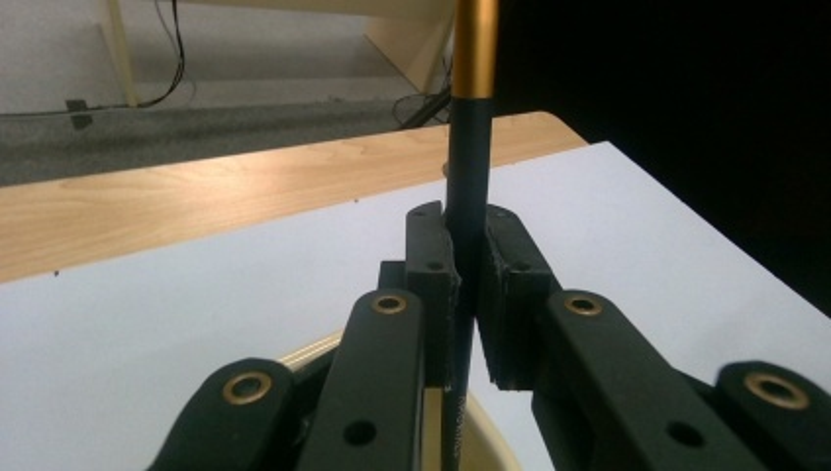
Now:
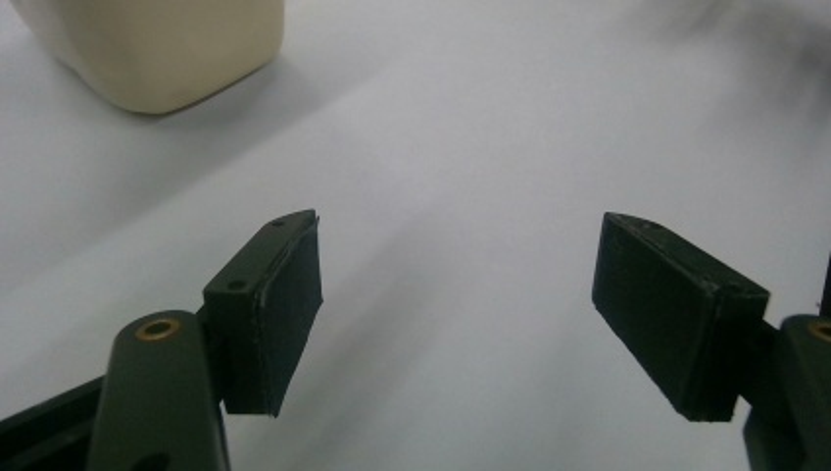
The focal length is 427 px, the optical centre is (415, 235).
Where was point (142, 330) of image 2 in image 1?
on the gripper
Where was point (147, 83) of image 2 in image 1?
out of view
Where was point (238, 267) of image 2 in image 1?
on the gripper
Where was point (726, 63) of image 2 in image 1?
out of view
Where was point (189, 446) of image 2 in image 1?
on the gripper
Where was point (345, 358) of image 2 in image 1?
out of view
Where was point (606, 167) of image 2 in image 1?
out of view
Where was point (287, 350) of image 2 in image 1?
on the gripper
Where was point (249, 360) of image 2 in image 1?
on the gripper
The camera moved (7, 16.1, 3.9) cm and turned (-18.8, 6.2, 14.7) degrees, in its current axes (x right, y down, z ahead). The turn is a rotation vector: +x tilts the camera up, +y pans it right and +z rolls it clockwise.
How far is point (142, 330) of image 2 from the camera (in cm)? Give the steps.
Match in image 1: it moves with the camera, so can't triangulate
Depth by eye ≈ 6.8 cm
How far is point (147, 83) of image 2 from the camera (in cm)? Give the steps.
Match in image 1: out of view, so can't triangulate
Depth by eye ≈ 14.9 cm
